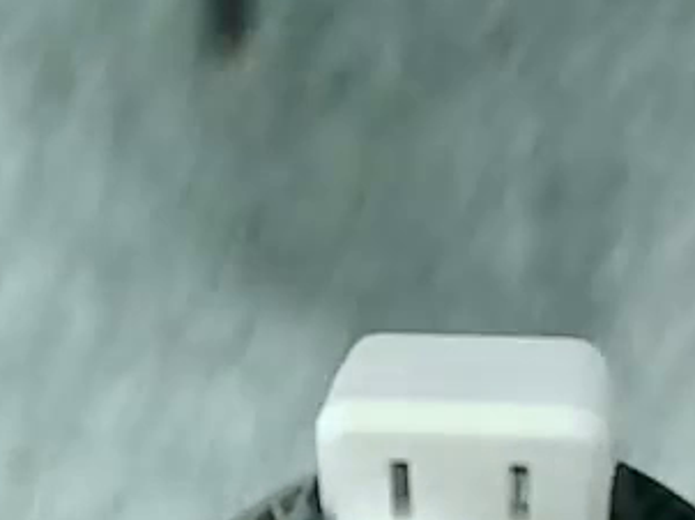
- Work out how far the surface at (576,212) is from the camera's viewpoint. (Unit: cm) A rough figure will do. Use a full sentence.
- The surface at (576,212) sits 14 centimetres from the camera.
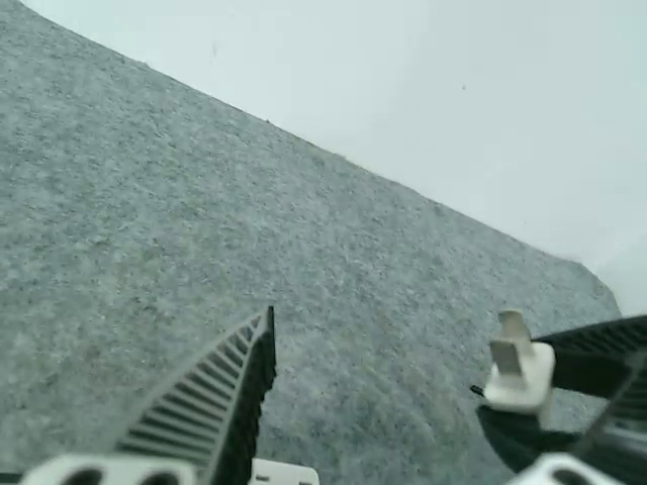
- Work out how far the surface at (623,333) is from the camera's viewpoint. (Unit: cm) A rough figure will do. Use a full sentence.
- The surface at (623,333) sits 14 centimetres from the camera.
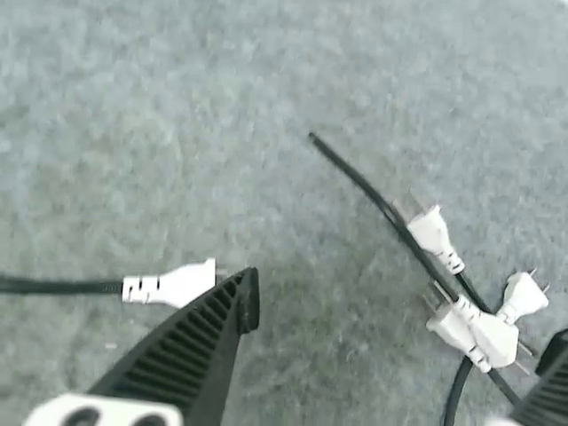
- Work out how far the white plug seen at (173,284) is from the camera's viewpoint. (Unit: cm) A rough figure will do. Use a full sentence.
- The white plug seen at (173,284) sits 18 centimetres from the camera.
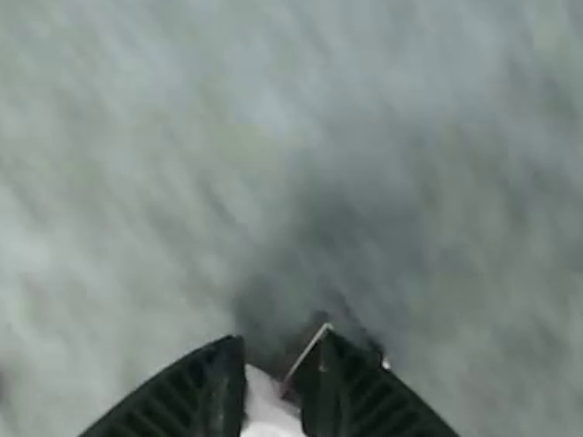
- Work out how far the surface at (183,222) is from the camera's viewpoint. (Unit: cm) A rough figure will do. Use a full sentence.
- The surface at (183,222) sits 11 centimetres from the camera.
